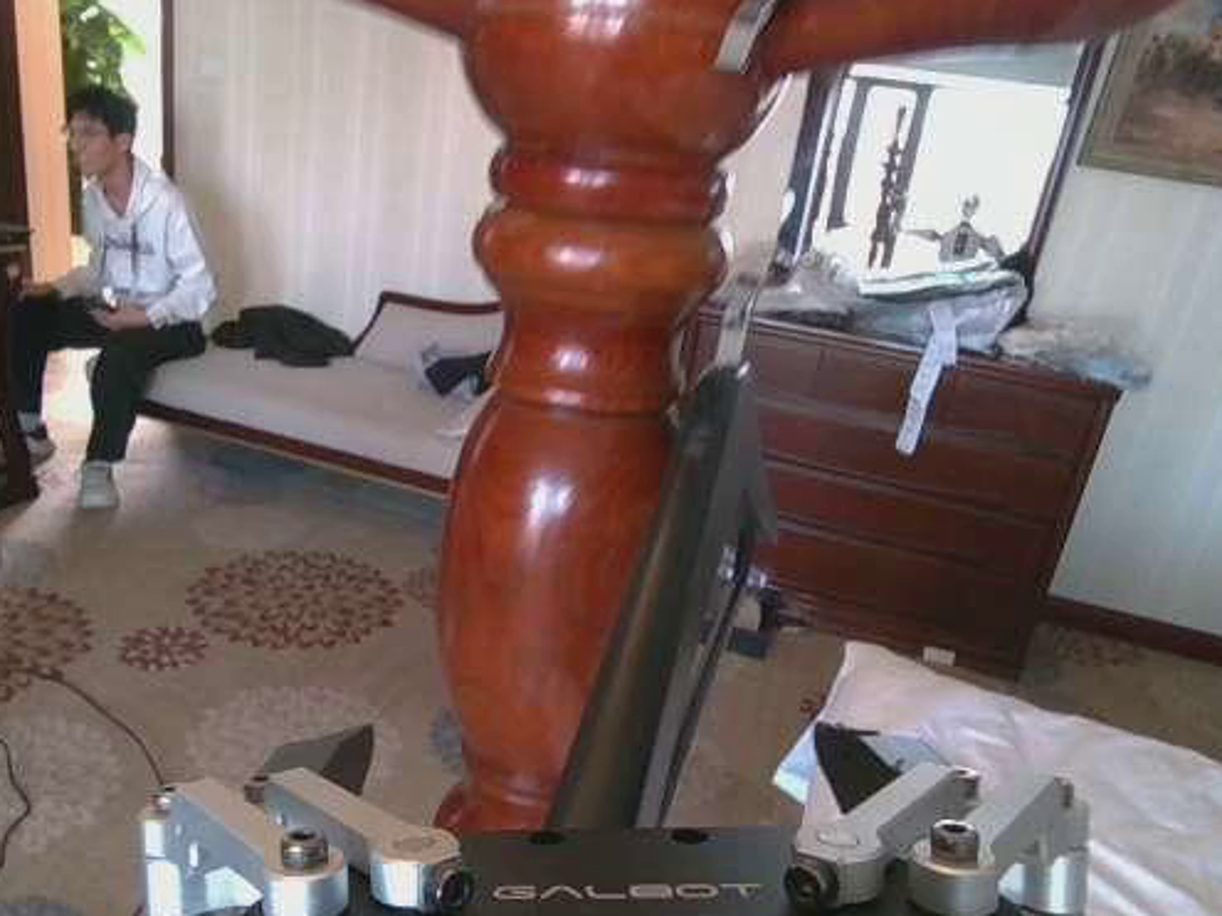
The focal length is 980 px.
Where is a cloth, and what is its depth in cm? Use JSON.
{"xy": [149, 260], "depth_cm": 318.4}
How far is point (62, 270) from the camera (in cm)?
444.7
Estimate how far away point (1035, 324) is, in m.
2.986
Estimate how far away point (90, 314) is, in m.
3.160
